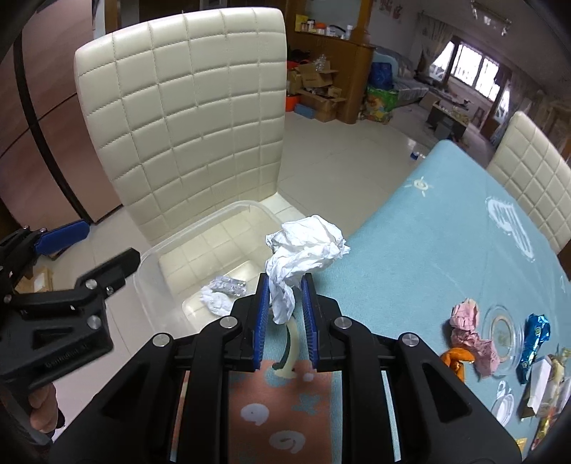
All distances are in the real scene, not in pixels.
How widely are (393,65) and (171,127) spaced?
2.670 metres

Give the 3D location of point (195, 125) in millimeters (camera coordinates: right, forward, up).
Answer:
(-162, 343, 186)

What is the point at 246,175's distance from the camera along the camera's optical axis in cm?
50.9

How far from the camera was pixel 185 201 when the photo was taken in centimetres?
43.8

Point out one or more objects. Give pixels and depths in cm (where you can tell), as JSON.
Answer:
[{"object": "crumpled white tissue", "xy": [303, 250], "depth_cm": 12.4}, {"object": "desk", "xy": [428, 250], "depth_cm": 18.8}, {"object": "small glass dish", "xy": [501, 330]}]

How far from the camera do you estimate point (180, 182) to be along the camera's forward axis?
1.310ft

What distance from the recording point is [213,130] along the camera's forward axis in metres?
0.373

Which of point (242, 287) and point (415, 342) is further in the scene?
point (242, 287)

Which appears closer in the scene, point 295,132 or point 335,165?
point 335,165

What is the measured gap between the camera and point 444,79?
3232 millimetres

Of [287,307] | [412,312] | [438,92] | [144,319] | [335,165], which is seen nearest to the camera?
[287,307]

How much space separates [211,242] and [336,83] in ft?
6.619

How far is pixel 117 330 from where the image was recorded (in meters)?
0.699

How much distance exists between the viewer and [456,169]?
0.303 meters

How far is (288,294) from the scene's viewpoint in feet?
0.396

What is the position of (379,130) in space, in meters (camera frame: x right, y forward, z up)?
(0.992, 1.995, 1.030)

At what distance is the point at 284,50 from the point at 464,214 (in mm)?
423

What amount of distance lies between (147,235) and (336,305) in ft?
1.508
